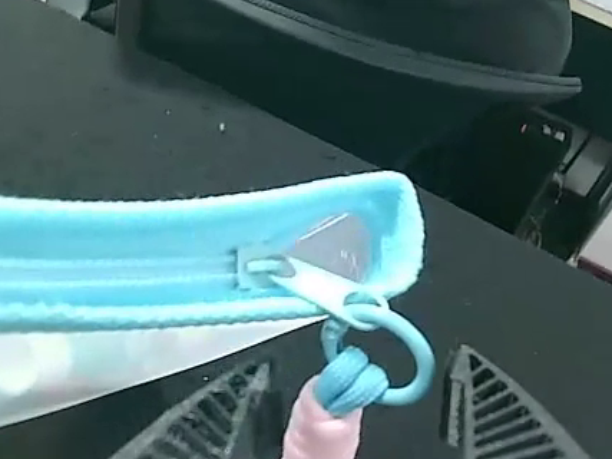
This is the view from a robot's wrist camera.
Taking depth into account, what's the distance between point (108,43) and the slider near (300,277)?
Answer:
43.4 centimeters.
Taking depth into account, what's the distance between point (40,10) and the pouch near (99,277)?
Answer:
47.9 centimeters.
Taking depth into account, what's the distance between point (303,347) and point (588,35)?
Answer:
102.8 centimeters.
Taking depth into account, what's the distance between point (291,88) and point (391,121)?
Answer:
10.3 centimeters.
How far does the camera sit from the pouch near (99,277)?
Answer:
12.9 centimeters.
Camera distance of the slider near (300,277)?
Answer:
14.7 centimeters.
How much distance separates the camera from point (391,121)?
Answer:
60.9 centimeters.
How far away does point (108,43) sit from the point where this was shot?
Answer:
52.3 centimeters.
